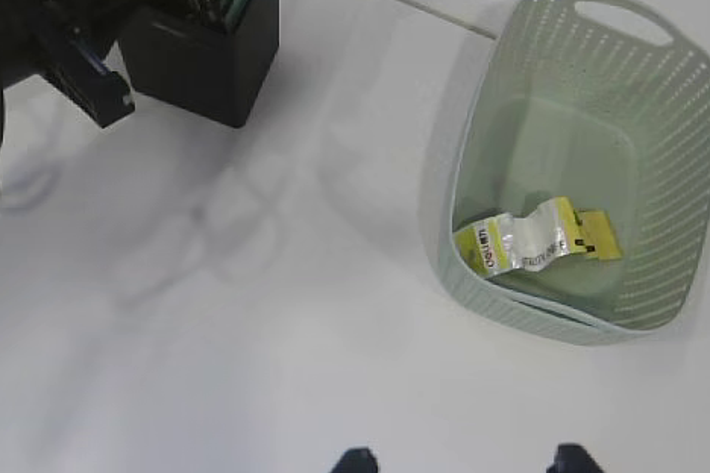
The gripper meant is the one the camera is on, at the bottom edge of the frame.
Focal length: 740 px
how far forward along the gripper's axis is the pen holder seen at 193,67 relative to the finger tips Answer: 361 millimeters
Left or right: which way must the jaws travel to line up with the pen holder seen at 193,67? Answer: Left
